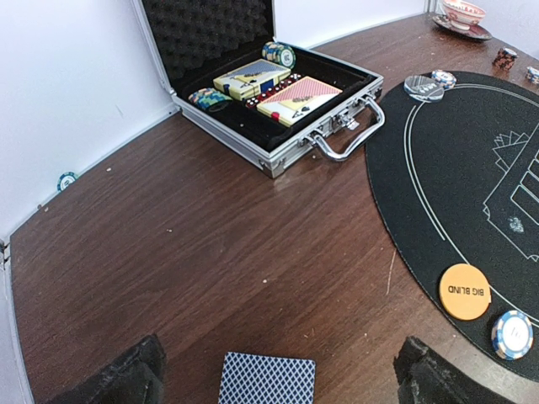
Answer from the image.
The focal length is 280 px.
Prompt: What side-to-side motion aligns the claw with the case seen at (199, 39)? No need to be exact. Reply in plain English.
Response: Measured left/right from the fingertips, the case sits 112 millimetres to the left.

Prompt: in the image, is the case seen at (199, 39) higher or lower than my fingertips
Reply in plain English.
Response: In the image, the case seen at (199, 39) appears higher than the fingertips.

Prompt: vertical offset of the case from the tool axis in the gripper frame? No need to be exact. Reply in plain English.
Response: The up/down offset of the case from the tool axis, in the gripper frame, is 164 millimetres up.

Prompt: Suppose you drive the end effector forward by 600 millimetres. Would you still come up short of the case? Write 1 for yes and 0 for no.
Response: 0

